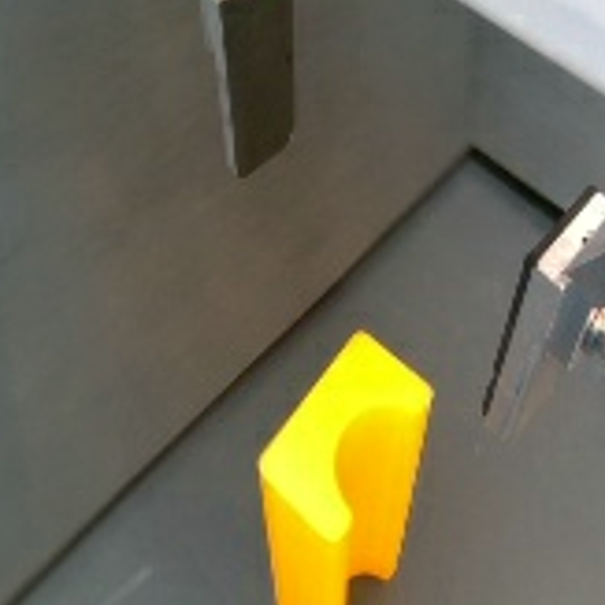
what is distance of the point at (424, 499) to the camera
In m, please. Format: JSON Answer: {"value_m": 0.261}
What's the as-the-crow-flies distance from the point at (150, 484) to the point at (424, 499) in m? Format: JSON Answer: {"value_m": 0.127}
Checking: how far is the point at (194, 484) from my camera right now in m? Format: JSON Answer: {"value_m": 0.269}
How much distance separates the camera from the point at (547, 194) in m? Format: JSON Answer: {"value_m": 0.346}
